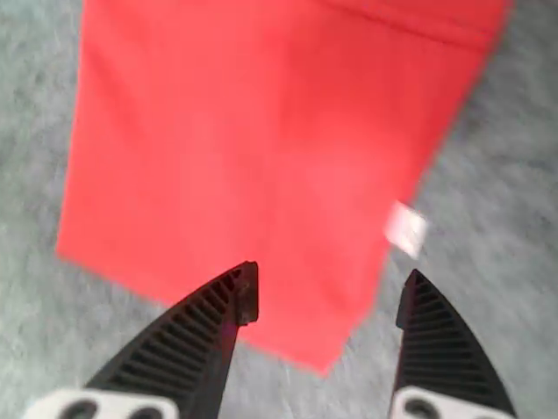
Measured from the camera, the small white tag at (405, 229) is 18.6 cm away.
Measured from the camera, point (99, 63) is 19.3 cm away.
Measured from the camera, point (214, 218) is 20.1 cm away.
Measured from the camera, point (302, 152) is 18.6 cm away.
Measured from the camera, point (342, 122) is 17.9 cm away.
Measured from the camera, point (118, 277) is 21.9 cm away.
